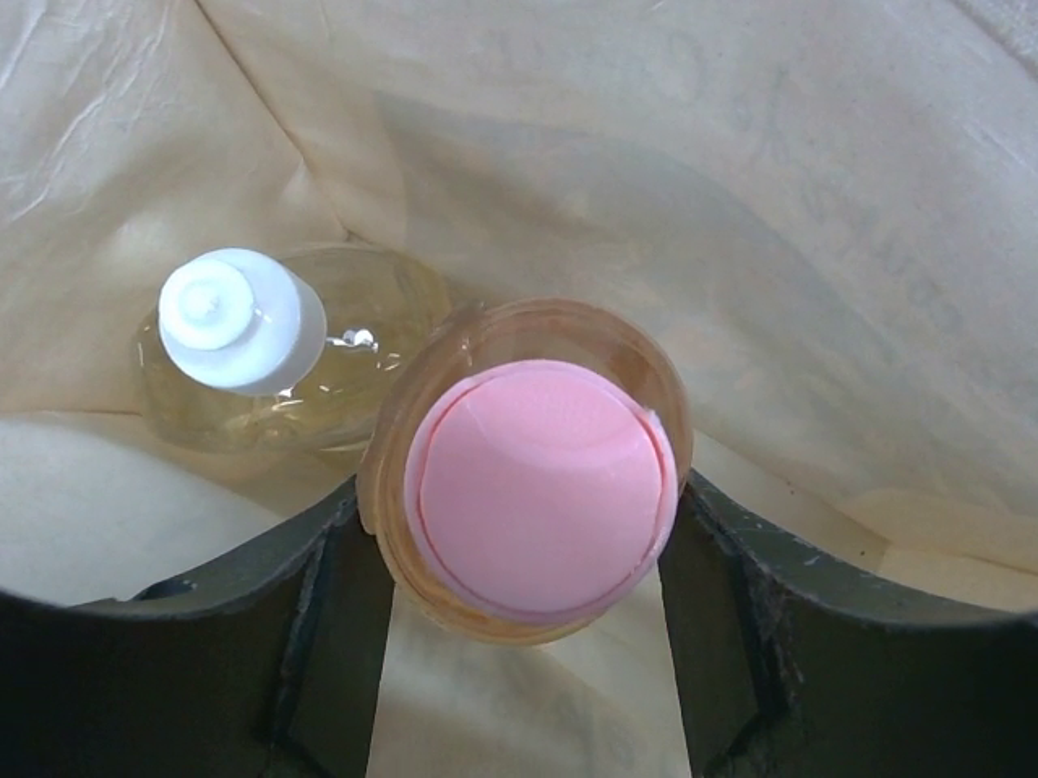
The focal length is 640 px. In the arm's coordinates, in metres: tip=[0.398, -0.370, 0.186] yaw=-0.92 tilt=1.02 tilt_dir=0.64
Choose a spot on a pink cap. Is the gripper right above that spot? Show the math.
Pink cap: at (542, 474)
Going straight down, the gripper lands at: (531, 471)
Error right in the image ≈ 0.002 m
Error up in the image ≈ -0.002 m
Image right, in the arm's axes = (cos(yaw), sin(yaw)) = (cos(-0.92), sin(-0.92)) = (0.606, -0.796)
Image up, in the arm's axes = (-sin(yaw), cos(yaw)) = (0.796, 0.606)
Move = error right × image right + error up × image up = 0.002 × (0.606, -0.796) + (-0.002) × (0.796, 0.606) = (0.000, -0.003) m
Target = tip + move = (0.398, -0.370) + (0.000, -0.003) = (0.398, -0.373) m
Distance to move = √(0.000² + (-0.003)²) = 0.003 m
Lined up (within 0.02 m)? 0.003 < 0.02, so yes
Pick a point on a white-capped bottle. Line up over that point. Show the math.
White-capped bottle: at (261, 352)
Going straight down, the gripper lands at: (531, 471)
Error right in the image ≈ -0.054 m
Error up in the image ≈ 0.023 m
Image right, in the arm's axes = (cos(yaw), sin(yaw)) = (cos(-0.92), sin(-0.92)) = (0.606, -0.796)
Image up, in the arm's axes = (-sin(yaw), cos(yaw)) = (0.796, 0.606)
Move = error right × image right + error up × image up = -0.054 × (0.606, -0.796) + 0.023 × (0.796, 0.606) = (-0.014, 0.057) m
Target = tip + move = (0.398, -0.370) + (-0.014, 0.057) = (0.384, -0.313) m
Distance to move = √((-0.014)² + 0.057²) = 0.059 m
Lined up before the move (within 0.02 m)? 0.059 ≥ 0.02, so no
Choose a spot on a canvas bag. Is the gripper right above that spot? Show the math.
Canvas bag: at (206, 117)
Going straight down, the gripper lands at: (531, 471)
Error right in the image ≈ -0.089 m
Error up in the image ≈ 0.098 m
Image right, in the arm's axes = (cos(yaw), sin(yaw)) = (cos(-0.92), sin(-0.92)) = (0.606, -0.796)
Image up, in the arm's axes = (-sin(yaw), cos(yaw)) = (0.796, 0.606)
Move = error right × image right + error up × image up = -0.089 × (0.606, -0.796) + 0.098 × (0.796, 0.606) = (0.024, 0.130) m
Target = tip + move = (0.398, -0.370) + (0.024, 0.130) = (0.422, -0.240) m
Distance to move = √(0.024² + 0.130²) = 0.132 m
Lined up (within 0.02 m)? 0.132 ≥ 0.02, so no
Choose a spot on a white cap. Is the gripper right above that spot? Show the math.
White cap: at (244, 324)
Going straight down, the gripper lands at: (531, 471)
Error right in the image ≈ -0.055 m
Error up in the image ≈ 0.027 m
Image right, in the arm's axes = (cos(yaw), sin(yaw)) = (cos(-0.92), sin(-0.92)) = (0.606, -0.796)
Image up, in the arm's axes = (-sin(yaw), cos(yaw)) = (0.796, 0.606)
Move = error right × image right + error up × image up = -0.055 × (0.606, -0.796) + 0.027 × (0.796, 0.606) = (-0.012, 0.060) m
Target = tip + move = (0.398, -0.370) + (-0.012, 0.060) = (0.386, -0.310) m
Distance to move = √((-0.012)² + 0.060²) = 0.061 m
Lined up (within 0.02 m)? 0.061 ≥ 0.02, so no
